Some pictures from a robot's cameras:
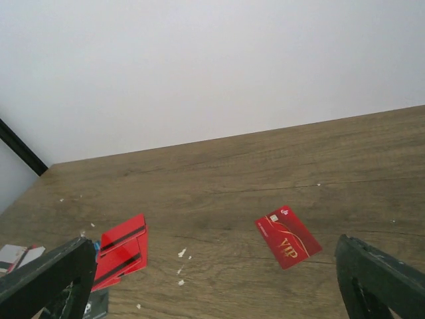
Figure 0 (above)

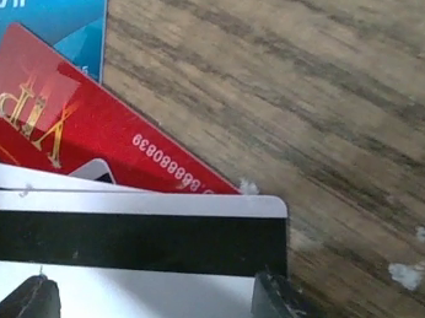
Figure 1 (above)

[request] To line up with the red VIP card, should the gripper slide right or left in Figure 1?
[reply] left
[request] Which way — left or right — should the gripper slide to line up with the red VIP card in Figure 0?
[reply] right
